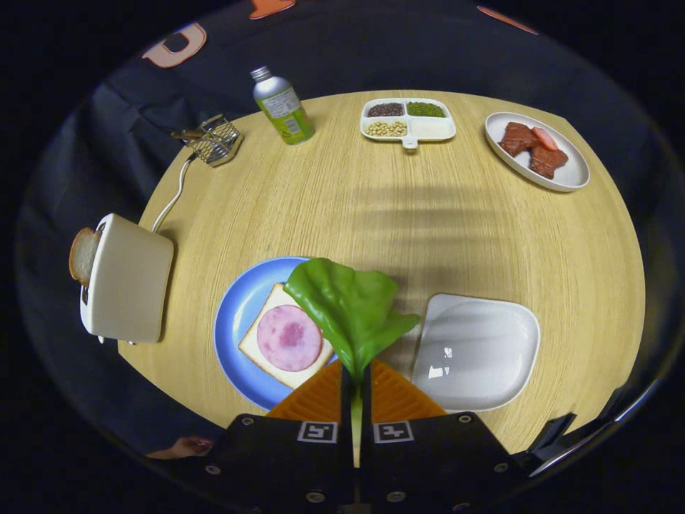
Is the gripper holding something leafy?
Yes, the gripper is holding a green leaf that looks like lettuce.
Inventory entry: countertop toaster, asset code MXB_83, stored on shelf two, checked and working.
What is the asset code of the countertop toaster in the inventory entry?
MXB_83
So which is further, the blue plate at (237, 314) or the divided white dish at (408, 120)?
divided white dish
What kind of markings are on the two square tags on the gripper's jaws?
Black and white blocky marker patterns
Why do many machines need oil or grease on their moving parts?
Oil or grease reduces friction, so the parts wear more slowly and stay cooler.
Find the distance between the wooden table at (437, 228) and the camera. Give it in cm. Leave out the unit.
25.8
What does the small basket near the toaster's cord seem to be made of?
Metal wire
